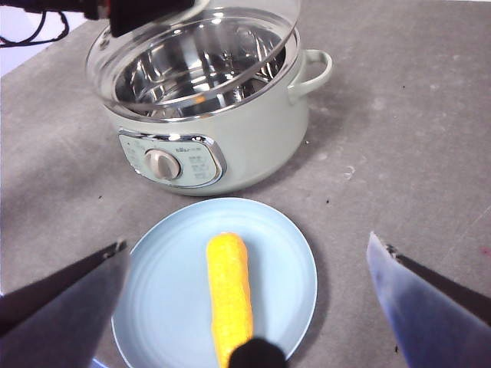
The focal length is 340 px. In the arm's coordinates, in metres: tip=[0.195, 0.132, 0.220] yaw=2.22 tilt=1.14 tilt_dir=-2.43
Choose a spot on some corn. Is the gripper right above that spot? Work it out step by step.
Corn: at (232, 325)
Where the gripper would land: below the image
Error right in the image: about -0.039 m
Error up in the image: about 0.043 m
Image right, in the arm's axes = (cos(yaw), sin(yaw)) = (cos(2.22), sin(2.22)) = (-0.605, 0.797)
Image up, in the arm's axes = (-sin(yaw), cos(yaw)) = (-0.797, -0.605)
Move = error right * image right + error up * image up = -0.039 * (-0.605, 0.797) + 0.043 * (-0.797, -0.605) = (-0.011, -0.057) m
New position = tip + move = (0.195, 0.132) + (-0.011, -0.057) = (0.184, 0.075) m
Length of the move = sqrt((-0.011)^2 + (-0.057)^2) = 0.058 m
Lined up (within 0.02 m)? 0.058 >= 0.02, so no
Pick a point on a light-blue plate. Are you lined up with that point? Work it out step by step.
Light-blue plate: at (163, 314)
Where the gripper would land: below the image
Error right in the image: about -0.114 m
Error up in the image: about 0.069 m
Image right, in the arm's axes = (cos(yaw), sin(yaw)) = (cos(2.22), sin(2.22)) = (-0.605, 0.797)
Image up, in the arm's axes = (-sin(yaw), cos(yaw)) = (-0.797, -0.605)
Move = error right * image right + error up * image up = -0.114 * (-0.605, 0.797) + 0.069 * (-0.797, -0.605) = (0.014, -0.133) m
New position = tip + move = (0.195, 0.132) + (0.014, -0.133) = (0.209, -0.001) m
Length of the move = sqrt(0.014^2 + (-0.133)^2) = 0.134 m
Lined up (within 0.02 m)? 0.134 >= 0.02, so no
